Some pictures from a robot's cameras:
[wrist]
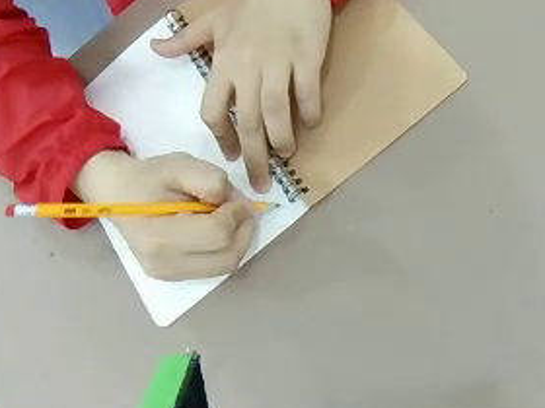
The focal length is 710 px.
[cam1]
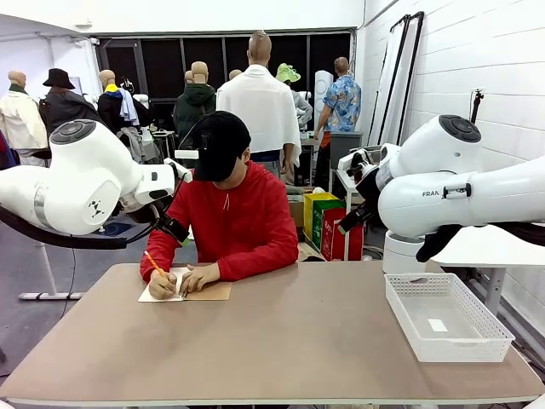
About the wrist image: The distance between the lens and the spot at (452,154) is forty-five centimetres.
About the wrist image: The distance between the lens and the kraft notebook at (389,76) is forty-seven centimetres.
